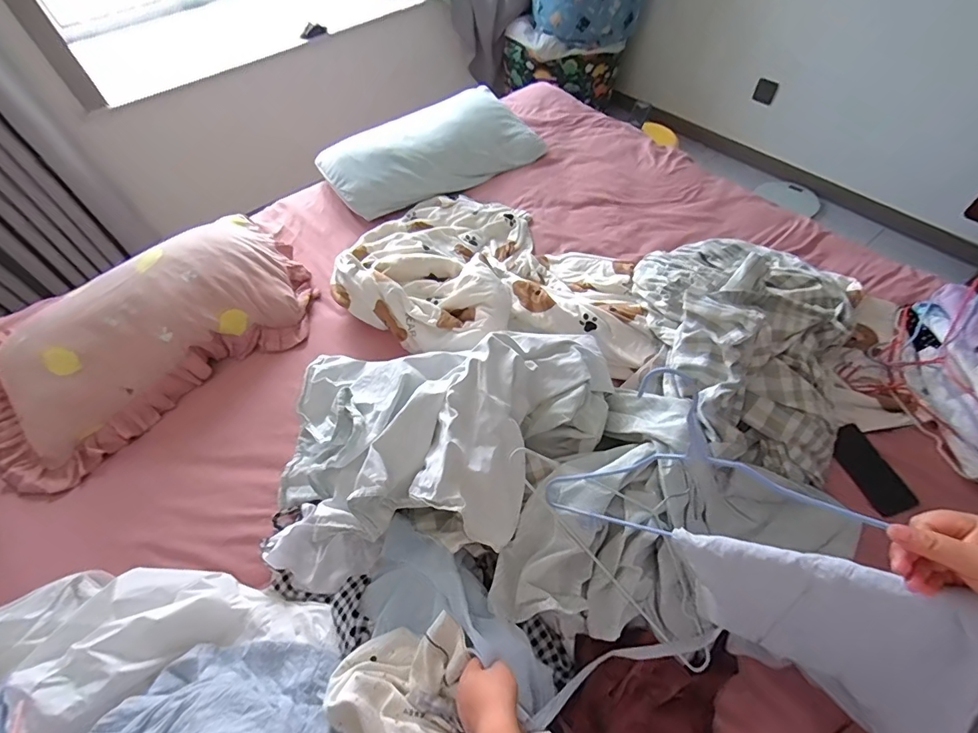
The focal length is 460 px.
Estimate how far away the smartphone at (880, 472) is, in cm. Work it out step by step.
Edge pixels: (839, 428), (908, 510)
Actual size parallel to the image plane ≈ 19.4 cm
Apparent size = √((908 − 839)² + (510 − 428)²) = 107 px
Depth = focal length × actual size ÷ apparent size = 460 × 19.4 ÷ 107 = 83.4 cm
